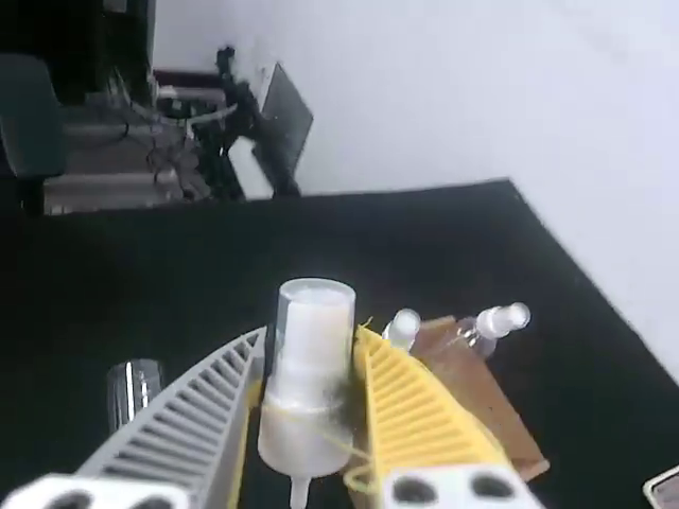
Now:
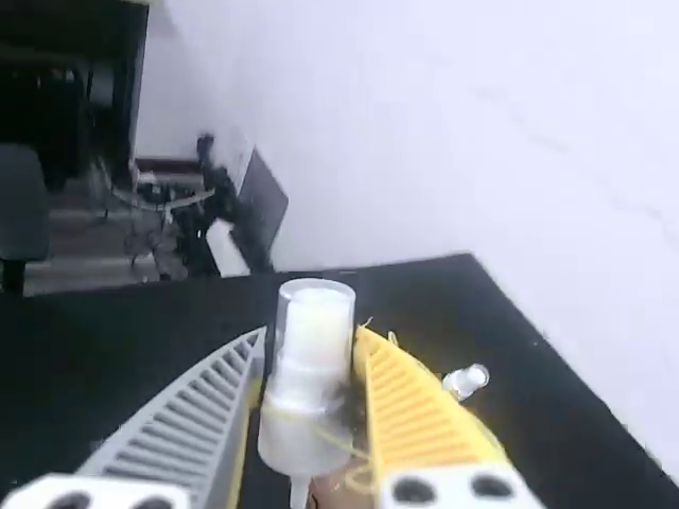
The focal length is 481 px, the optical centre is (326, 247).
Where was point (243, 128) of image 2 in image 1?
[266, 37]
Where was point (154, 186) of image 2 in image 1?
[174, 100]
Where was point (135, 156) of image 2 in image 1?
[153, 69]
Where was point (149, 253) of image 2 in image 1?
[171, 170]
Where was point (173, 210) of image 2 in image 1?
[194, 126]
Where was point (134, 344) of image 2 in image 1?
[153, 270]
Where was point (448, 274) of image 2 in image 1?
[483, 202]
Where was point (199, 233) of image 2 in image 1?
[222, 151]
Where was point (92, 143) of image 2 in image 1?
[109, 53]
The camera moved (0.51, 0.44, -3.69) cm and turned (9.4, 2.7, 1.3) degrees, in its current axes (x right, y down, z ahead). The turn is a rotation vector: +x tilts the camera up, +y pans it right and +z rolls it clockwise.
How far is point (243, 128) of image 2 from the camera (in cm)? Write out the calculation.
Same point in image 1: (266, 37)
Lens distortion: small
Corrected for the turn = (266, 37) rotated by (-9.4, -2.7, -1.3) degrees = (243, 126)
Shift in y = 126 − 128 = -2 px, too small to triangulate
Depth ≈ 155.6 cm
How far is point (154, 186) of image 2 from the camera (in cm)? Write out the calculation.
Same point in image 1: (174, 100)
Lens distortion: small
Corrected for the turn = (174, 100) rotated by (-9.4, -2.7, -1.3) degrees = (152, 185)
Shift in x = 152 − 154 = -2 px, too small to triangulate
Depth ≈ 186.5 cm
